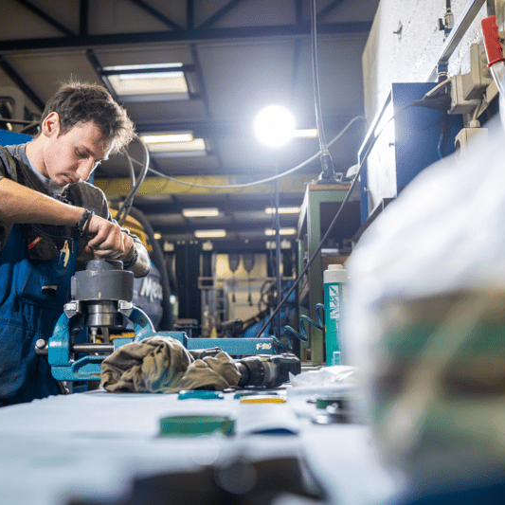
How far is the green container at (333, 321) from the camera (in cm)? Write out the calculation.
Opposite edges: (334, 264), (334, 365)
True size ≈ 24.9 cm
Apparent size = 365 - 264 = 101 px
Focal length ≈ 490 px
Depth = focal length · true size / apparent size = 490 · 24.9 / 101 = 120.8 cm
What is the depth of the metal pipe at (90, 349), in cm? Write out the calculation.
Opposite edges: (72, 348), (114, 348)
True size ≈ 10.1 cm
Apparent size = 114 - 72 = 42 px
Depth = focal length · true size / apparent size = 490 · 10.1 / 42 = 117.8 cm
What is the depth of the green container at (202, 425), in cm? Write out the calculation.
Opposite edges: (159, 425), (235, 425)
True size ≈ 6.0 cm
Apparent size = 235 - 159 = 76 px
Depth = focal length · true size / apparent size = 490 · 6.0 / 76 = 38.7 cm
